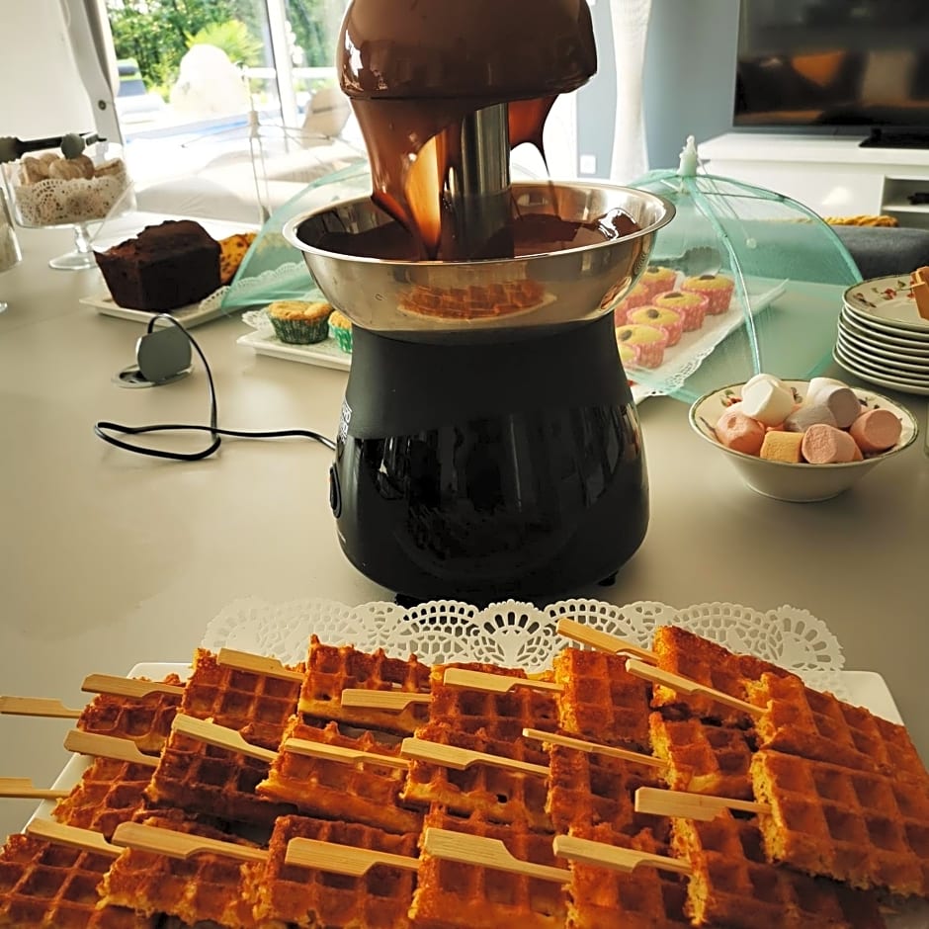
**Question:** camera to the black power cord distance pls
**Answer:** 106.7cm

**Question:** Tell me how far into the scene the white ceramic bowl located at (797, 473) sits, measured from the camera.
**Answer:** 90.0cm

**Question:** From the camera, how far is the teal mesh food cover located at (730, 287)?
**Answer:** 111.6cm

